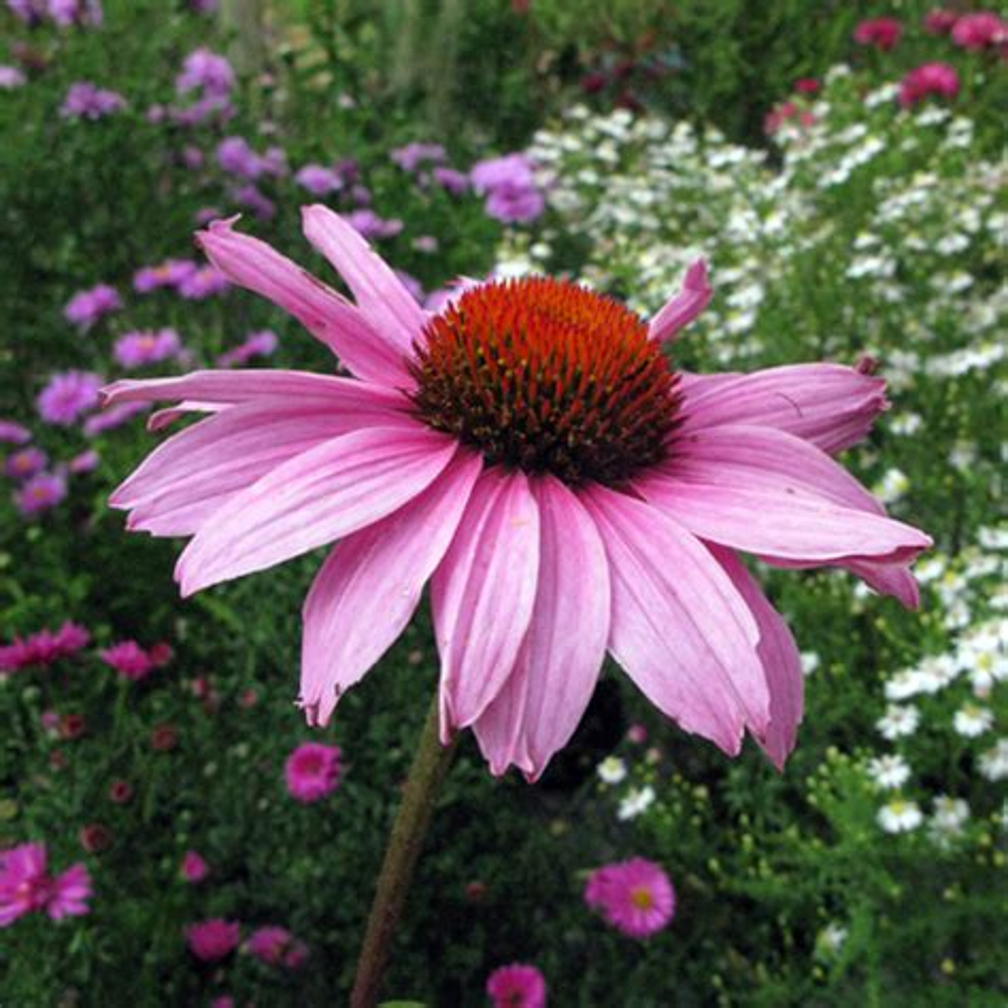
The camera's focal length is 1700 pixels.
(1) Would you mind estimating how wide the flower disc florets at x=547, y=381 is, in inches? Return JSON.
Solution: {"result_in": 1.4}
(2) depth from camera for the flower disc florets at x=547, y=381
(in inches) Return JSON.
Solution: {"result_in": 8.7}
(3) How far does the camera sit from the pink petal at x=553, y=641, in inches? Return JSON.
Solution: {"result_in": 7.7}
